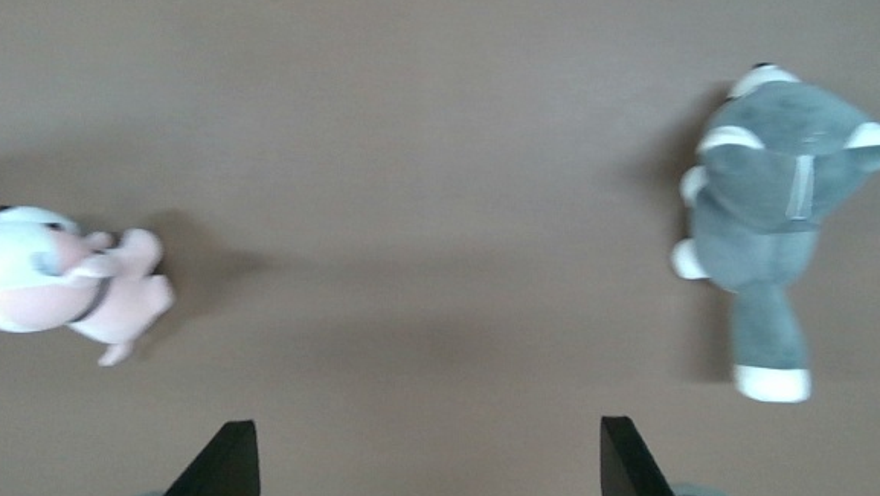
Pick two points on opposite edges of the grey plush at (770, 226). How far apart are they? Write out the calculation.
Real size ≈ 20.4 cm
Edges: (730, 324), (826, 91)
Size in pixels = √((826 − 730)² + (324 − 91)²) = 252 px
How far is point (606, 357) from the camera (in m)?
0.598
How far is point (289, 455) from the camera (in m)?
0.654
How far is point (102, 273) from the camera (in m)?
0.516
